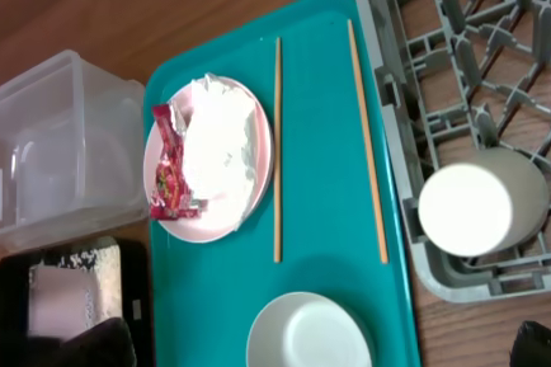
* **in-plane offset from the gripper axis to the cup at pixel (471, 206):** right 9 cm and down 4 cm
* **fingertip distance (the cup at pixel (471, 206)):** 18 cm
